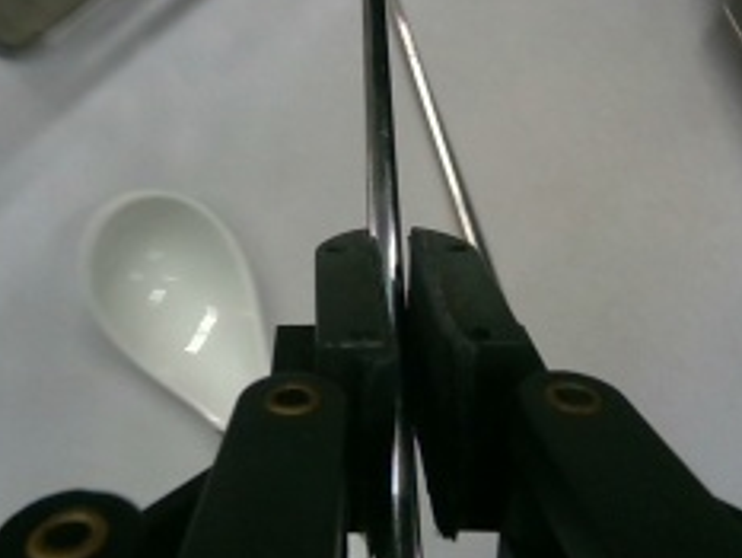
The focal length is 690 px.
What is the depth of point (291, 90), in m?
0.225
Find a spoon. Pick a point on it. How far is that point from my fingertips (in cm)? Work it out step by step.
Where the fingertips would meet: pixel (393, 285), depth ≈ 11.4 cm
Spoon: pixel (173, 294), depth ≈ 20.4 cm
Ahead = object depth - fingertip depth = 20.4 - 11.4 = 9.0 cm
Right of the fingertips ≈ -5.7 cm
Down from the fingertips ≈ 0.9 cm
Straight-line distance = √(ahead² + right² + down²) = √(9.0² + (-5.7)² + 0.9²) = 10.7 cm
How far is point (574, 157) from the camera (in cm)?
23.1
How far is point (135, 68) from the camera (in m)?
0.221
